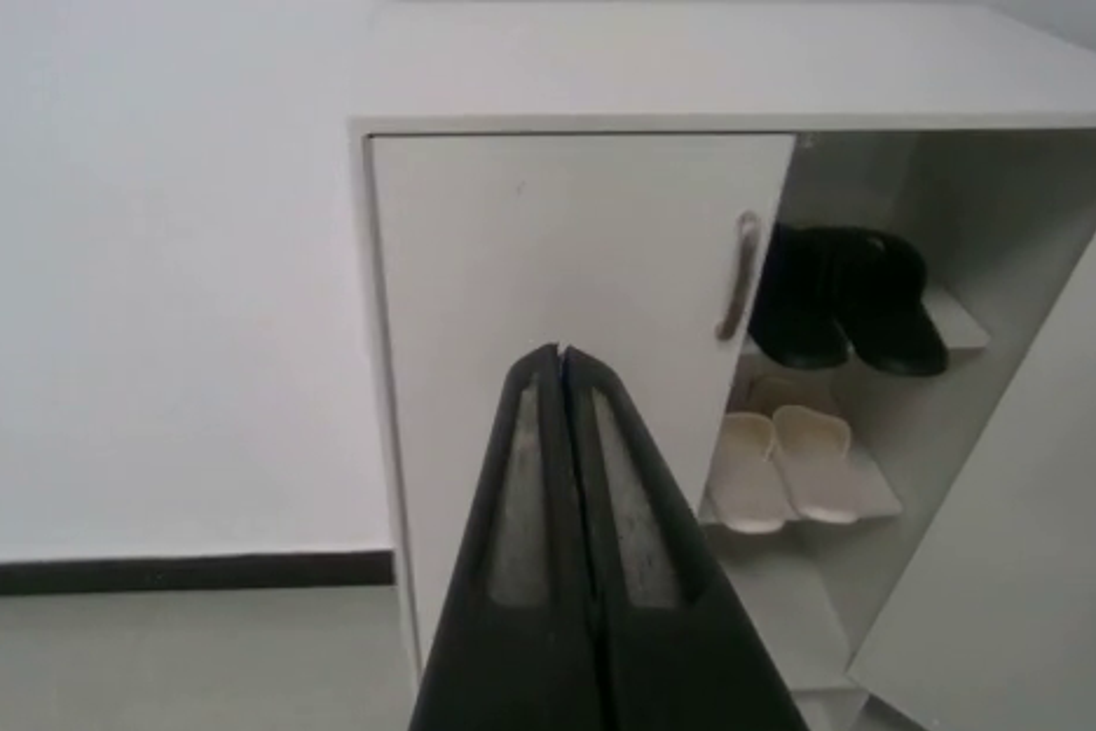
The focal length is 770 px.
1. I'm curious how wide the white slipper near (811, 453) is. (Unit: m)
approx. 0.083 metres
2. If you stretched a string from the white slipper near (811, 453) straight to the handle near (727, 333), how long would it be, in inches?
approx. 14.9 inches
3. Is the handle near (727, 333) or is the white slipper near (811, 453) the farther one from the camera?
the white slipper
